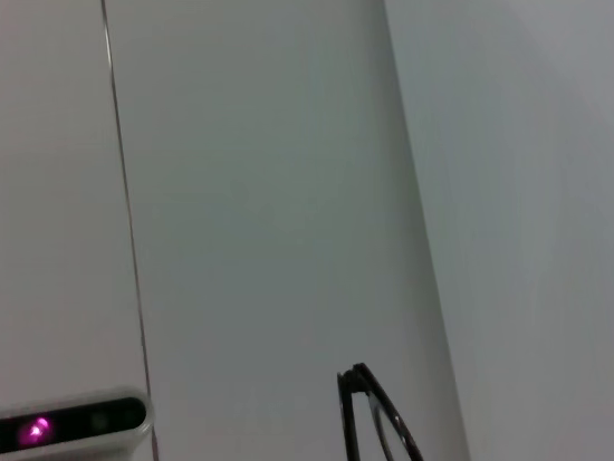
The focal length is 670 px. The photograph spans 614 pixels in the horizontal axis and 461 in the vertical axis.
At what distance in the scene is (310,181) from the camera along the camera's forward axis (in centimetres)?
83.4

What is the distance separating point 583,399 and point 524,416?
110 millimetres

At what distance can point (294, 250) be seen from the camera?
0.819 metres

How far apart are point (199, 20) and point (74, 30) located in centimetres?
14.2

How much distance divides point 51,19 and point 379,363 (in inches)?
21.67

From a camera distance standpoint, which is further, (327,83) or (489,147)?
(327,83)

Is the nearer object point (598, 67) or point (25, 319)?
point (598, 67)

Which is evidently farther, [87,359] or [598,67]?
[87,359]

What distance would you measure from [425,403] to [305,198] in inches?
11.70

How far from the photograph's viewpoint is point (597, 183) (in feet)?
1.949

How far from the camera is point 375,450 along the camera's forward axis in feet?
2.695

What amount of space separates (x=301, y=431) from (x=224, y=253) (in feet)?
0.742

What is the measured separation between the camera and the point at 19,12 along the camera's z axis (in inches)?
29.14

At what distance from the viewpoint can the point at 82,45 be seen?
0.758 metres

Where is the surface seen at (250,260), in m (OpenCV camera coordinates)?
(-0.067, 0.036, 0.799)

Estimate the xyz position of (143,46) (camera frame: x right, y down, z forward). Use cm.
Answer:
(-18.8, -21.2, 78.0)

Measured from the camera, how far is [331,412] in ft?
2.660

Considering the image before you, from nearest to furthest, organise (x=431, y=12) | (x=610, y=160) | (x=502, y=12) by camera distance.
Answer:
(x=610, y=160), (x=502, y=12), (x=431, y=12)

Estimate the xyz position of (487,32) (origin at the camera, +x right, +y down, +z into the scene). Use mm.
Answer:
(190, -209, 719)

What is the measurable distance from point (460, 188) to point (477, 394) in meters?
0.251

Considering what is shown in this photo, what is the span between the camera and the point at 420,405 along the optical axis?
0.848 m

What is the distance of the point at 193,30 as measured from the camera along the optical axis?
2.622ft

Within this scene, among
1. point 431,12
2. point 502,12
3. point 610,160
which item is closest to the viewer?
point 610,160
